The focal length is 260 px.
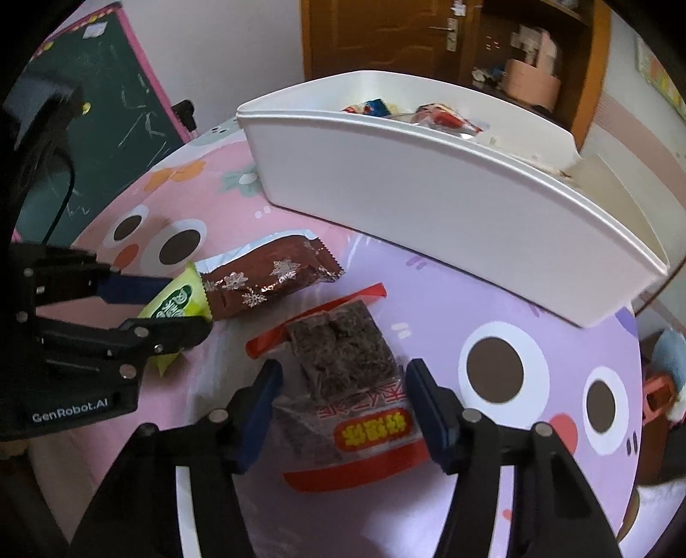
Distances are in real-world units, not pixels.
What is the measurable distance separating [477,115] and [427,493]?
37.2 centimetres

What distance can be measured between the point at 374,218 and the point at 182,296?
129 millimetres

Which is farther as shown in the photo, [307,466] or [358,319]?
[358,319]

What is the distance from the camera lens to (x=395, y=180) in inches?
5.24

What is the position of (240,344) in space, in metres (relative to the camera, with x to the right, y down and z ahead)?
(-0.058, 0.027, 0.137)

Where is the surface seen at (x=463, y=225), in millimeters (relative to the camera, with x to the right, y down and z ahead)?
(68, -40, 133)

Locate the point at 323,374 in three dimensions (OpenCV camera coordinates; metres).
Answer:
(-0.009, 0.033, 0.105)

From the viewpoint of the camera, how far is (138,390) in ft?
0.226

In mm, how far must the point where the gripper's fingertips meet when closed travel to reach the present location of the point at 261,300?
57

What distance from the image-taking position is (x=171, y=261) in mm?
176

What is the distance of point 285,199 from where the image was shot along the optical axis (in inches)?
7.48

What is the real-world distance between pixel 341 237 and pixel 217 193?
146 millimetres

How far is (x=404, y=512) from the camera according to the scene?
0.286 feet

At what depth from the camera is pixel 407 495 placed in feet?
0.302

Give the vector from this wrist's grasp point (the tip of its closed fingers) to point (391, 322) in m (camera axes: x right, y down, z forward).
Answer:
(0.026, -0.022, 0.015)

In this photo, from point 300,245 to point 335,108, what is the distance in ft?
0.657

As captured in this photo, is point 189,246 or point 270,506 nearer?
point 270,506

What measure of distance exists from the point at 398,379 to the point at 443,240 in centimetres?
9.1

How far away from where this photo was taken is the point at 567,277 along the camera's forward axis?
0.114 metres

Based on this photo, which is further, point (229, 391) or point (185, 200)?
point (185, 200)

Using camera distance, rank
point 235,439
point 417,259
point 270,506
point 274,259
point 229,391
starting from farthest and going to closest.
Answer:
point 417,259 > point 274,259 > point 229,391 > point 270,506 > point 235,439

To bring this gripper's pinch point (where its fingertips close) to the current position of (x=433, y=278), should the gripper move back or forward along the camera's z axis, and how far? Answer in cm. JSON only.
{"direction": "forward", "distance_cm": 3.3}

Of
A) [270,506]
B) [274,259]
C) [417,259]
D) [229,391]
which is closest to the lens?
[270,506]

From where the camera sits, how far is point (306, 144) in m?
0.137

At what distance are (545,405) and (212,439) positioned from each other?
165 mm

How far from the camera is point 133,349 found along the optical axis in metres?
0.080

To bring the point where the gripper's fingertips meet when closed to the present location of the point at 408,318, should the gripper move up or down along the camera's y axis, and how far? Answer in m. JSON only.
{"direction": "up", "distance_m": 0.024}
